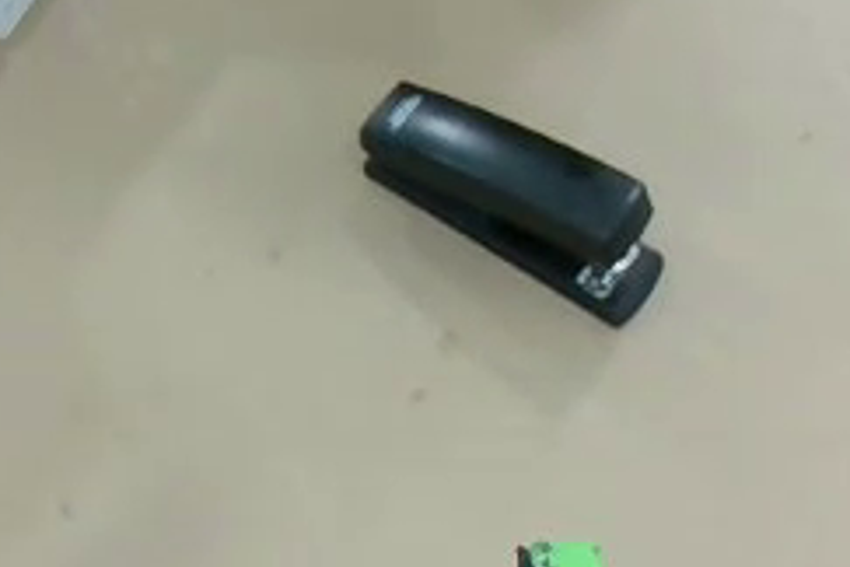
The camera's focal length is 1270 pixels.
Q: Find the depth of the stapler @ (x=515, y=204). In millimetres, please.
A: 427mm
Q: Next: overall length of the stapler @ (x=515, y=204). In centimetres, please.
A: 12cm
